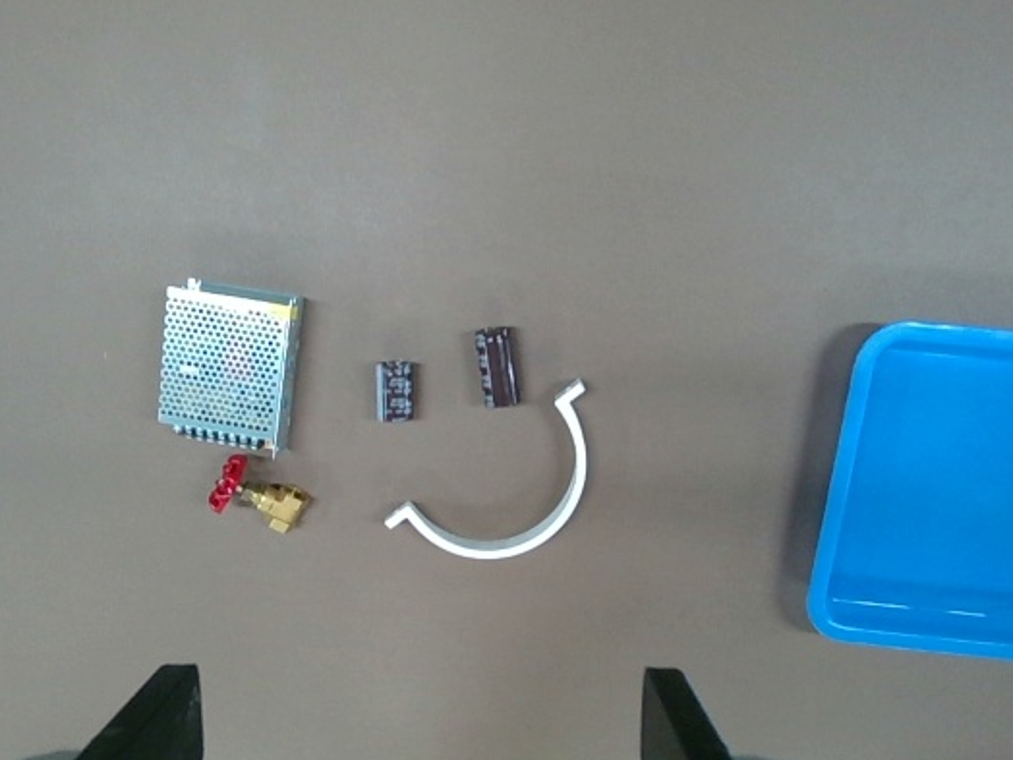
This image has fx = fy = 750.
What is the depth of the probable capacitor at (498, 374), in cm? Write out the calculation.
Real size ≈ 6.4 cm
Opposite edges: (493, 327), (502, 407)
Size in the image = √((502 − 493)² + (407 − 327)²) = 81 px
Distance = focal length × real size / size in the image = 750 × 6.4 / 81 = 59.3 cm
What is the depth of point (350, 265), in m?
0.605
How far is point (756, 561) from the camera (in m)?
0.636
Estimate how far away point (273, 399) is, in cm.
59.3
